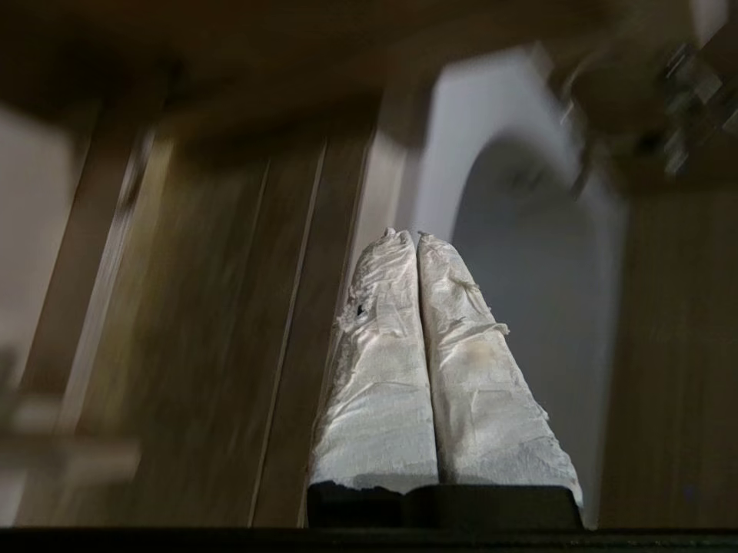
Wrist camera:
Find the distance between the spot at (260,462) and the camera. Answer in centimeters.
Roughly 45.3 cm
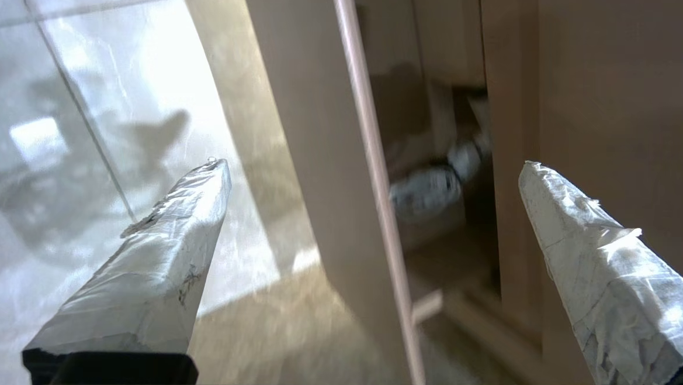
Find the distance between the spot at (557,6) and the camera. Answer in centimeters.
Roughly 26.7 cm
